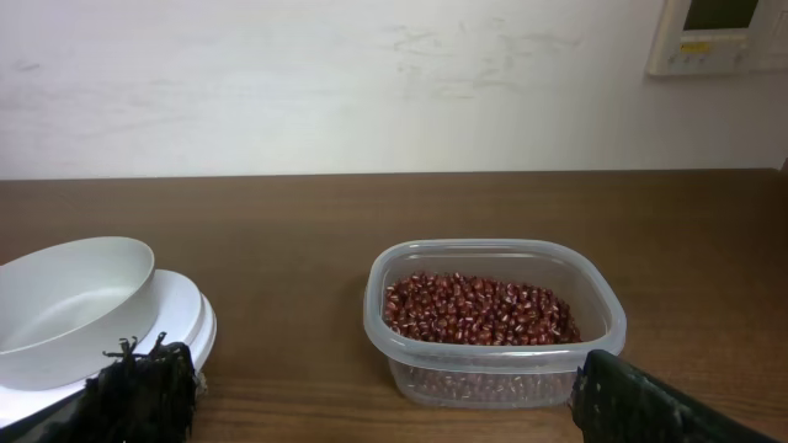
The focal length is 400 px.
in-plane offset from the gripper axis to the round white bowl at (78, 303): left by 24.6 cm, down by 11.6 cm
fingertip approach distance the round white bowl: 18.1 cm
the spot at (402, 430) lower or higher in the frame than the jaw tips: lower
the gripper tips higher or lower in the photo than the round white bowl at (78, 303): lower
